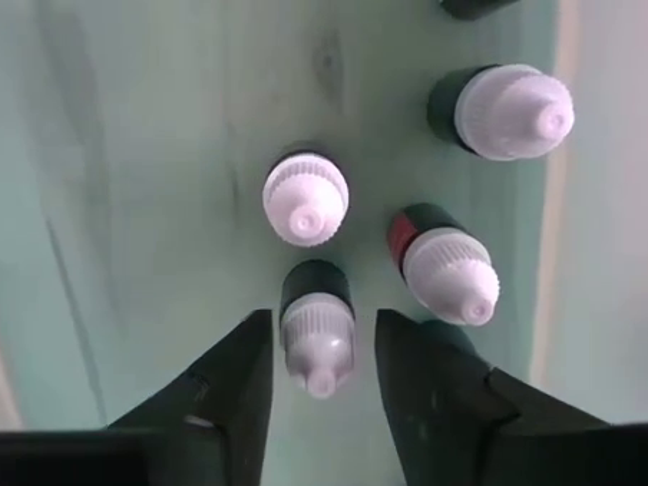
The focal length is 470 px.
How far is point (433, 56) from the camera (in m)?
0.116
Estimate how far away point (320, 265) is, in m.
0.129
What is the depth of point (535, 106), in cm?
7.6
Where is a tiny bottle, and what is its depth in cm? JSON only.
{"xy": [317, 314], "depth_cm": 9.8}
